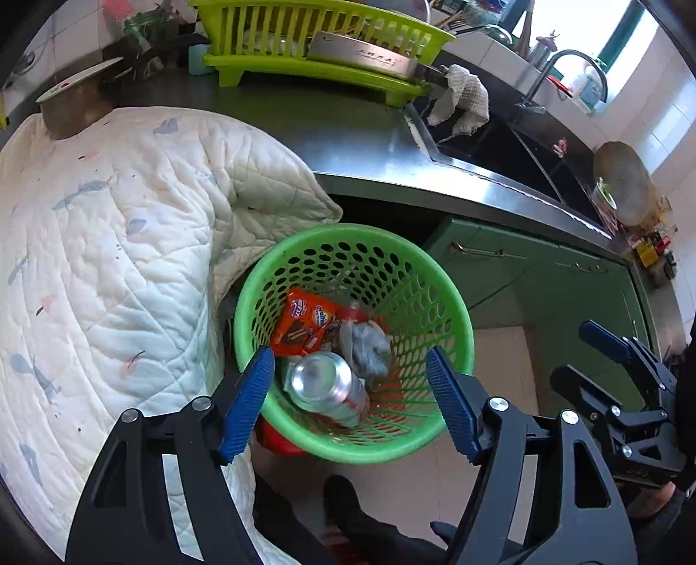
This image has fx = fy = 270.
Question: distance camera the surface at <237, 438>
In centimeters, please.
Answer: About 6.9cm

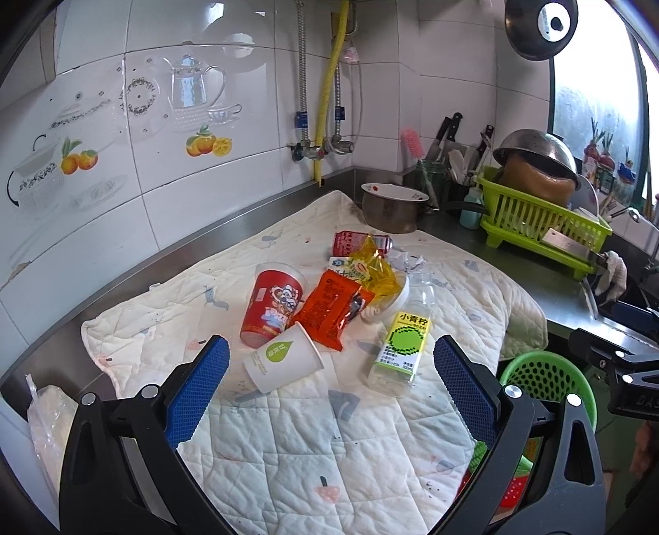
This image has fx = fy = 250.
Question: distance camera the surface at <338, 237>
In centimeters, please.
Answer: About 49.1cm

